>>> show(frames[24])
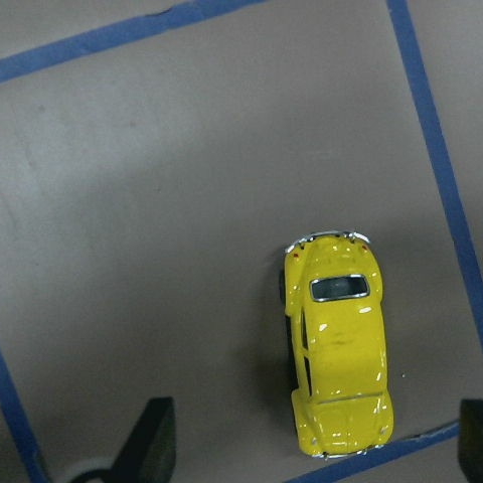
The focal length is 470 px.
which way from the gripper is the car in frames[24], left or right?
right
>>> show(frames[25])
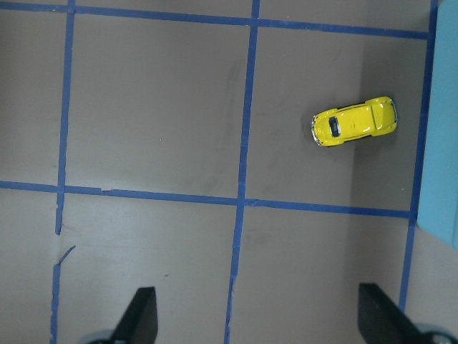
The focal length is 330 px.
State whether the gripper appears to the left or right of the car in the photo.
left
